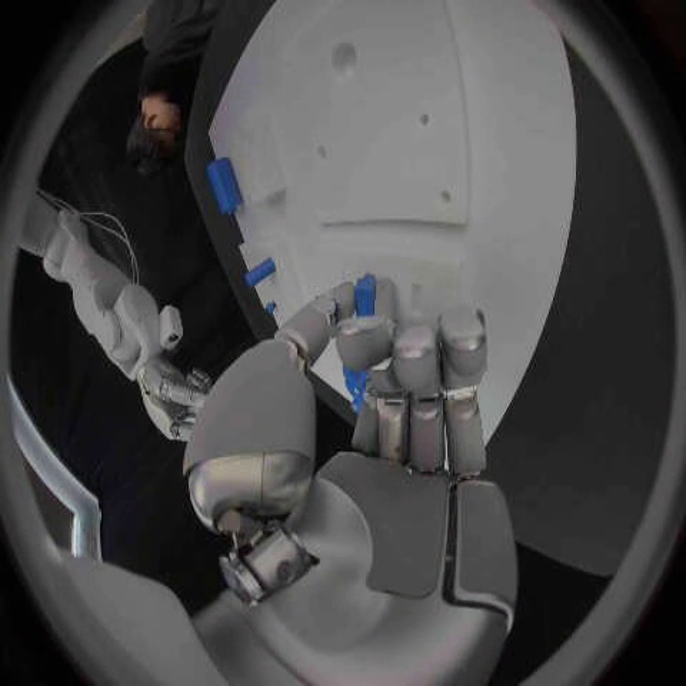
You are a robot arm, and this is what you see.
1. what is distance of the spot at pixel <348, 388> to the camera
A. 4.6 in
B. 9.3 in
B
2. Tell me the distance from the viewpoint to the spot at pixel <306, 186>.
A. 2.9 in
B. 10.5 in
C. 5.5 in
C
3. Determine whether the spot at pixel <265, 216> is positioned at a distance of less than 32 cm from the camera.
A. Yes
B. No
A
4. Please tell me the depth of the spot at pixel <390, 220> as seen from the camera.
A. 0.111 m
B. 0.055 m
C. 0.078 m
A
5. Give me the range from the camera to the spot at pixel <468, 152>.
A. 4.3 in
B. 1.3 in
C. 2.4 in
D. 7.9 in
C
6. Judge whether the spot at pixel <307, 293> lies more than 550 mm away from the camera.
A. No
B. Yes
A
